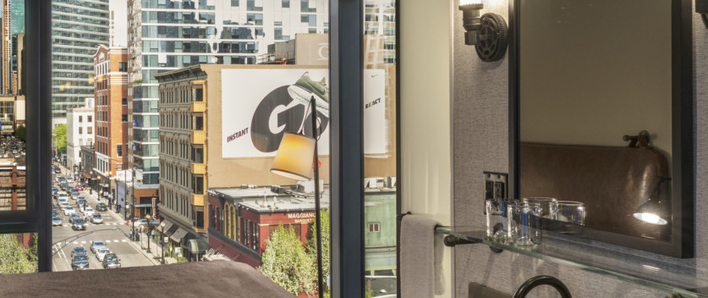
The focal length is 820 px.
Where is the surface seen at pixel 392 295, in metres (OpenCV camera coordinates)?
(0.22, 0.88, 4.97)

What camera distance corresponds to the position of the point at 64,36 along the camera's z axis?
4698mm

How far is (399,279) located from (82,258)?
2.24 m

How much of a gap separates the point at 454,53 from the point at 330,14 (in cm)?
255

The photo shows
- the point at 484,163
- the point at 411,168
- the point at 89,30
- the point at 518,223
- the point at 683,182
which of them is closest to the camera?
the point at 683,182

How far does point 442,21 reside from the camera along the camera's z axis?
372 centimetres

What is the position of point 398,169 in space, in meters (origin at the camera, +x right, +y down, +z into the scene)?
(0.21, 0.10, 4.11)

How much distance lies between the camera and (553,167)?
2.22 meters

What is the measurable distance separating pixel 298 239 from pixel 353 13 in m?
1.46

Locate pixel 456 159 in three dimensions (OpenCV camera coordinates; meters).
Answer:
(0.32, 0.04, 2.72)

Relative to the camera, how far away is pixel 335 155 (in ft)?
16.9

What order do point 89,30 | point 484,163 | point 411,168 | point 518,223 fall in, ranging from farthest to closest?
point 89,30 > point 411,168 > point 484,163 > point 518,223

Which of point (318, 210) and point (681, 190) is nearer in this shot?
point (681, 190)

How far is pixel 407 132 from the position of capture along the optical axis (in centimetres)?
404

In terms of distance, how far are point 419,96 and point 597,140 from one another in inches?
73.1

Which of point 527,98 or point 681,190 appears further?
point 527,98

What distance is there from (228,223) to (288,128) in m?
0.73

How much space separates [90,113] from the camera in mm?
4832

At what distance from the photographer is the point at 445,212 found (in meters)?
3.65

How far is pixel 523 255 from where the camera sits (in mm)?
2330

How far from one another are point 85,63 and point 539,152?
3.29m

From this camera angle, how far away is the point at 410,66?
397 cm

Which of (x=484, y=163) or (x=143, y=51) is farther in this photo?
(x=143, y=51)
